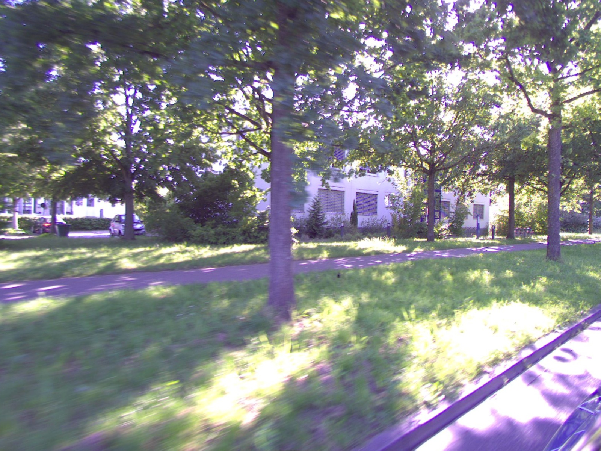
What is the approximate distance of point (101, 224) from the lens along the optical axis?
36.2m

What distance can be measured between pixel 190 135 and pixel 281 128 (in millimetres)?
7844

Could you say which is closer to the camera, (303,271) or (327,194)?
(303,271)

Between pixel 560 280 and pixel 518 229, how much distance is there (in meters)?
29.1

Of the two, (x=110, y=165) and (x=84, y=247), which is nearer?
(x=84, y=247)

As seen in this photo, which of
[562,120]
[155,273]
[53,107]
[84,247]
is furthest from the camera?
[562,120]

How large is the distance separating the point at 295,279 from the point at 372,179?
2466 centimetres

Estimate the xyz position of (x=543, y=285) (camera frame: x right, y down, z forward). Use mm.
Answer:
(5013, 1183, 7855)

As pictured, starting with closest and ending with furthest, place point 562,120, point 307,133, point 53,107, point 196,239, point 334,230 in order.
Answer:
point 307,133 < point 53,107 < point 562,120 < point 196,239 < point 334,230

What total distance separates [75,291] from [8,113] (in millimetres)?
4403

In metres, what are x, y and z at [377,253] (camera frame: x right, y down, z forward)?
(3.00, 1.04, 14.67)

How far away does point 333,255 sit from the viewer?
13.2 m

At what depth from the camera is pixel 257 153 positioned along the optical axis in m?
19.8

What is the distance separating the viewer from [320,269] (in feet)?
31.2

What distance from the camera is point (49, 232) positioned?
2035cm

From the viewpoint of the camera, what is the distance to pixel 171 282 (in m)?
7.67

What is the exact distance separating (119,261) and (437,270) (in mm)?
8340

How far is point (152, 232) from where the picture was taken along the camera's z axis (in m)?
17.9

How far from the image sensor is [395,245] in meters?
17.6

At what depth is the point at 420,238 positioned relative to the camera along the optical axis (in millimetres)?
23716

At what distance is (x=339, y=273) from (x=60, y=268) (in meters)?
6.31

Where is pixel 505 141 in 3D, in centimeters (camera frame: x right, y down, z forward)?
(1119, -444, 2067)
